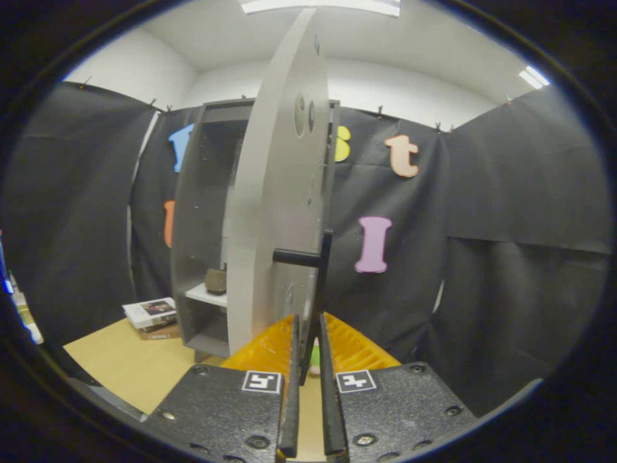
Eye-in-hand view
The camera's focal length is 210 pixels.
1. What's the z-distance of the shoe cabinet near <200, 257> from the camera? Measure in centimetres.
61.1
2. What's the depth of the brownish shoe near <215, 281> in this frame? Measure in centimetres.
54.0
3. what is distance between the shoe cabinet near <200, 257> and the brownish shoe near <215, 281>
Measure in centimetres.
12.8
